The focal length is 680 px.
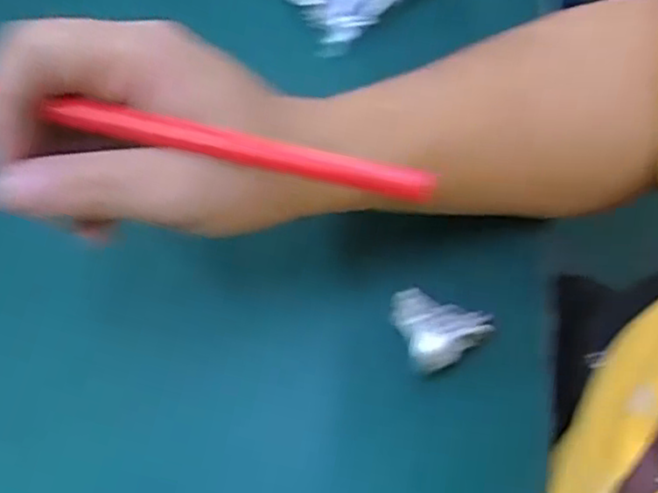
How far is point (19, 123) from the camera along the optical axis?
0.205 metres

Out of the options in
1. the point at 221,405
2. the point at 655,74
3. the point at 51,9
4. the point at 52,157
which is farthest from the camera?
the point at 221,405

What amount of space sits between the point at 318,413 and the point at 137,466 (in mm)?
125

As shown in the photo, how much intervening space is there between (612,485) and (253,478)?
0.291 meters

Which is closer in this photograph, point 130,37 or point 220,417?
point 130,37

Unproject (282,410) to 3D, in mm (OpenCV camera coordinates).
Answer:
(-33, 114, 474)

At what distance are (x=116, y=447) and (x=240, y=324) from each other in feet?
0.372

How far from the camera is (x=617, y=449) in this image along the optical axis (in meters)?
0.224

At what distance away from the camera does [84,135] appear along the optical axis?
0.212m

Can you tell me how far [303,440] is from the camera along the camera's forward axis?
1.540ft

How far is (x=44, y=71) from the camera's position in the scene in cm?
20.3

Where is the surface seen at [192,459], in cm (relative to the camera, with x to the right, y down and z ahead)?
(-9.3, 14.4, 45.9)

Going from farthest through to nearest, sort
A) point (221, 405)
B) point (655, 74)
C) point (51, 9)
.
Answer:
point (221, 405) → point (51, 9) → point (655, 74)

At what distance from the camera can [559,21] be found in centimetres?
30.3

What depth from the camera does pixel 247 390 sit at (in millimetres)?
473

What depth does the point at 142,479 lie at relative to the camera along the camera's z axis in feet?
1.470

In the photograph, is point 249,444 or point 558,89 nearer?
point 558,89

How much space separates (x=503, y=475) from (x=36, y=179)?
372 mm

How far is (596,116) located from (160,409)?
13.16 inches

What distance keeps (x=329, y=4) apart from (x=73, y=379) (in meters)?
0.291

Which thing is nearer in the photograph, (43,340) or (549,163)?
(549,163)

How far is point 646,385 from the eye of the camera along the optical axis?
0.717ft

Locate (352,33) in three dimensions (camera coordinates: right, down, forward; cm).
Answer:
(1.2, -11.3, 35.9)
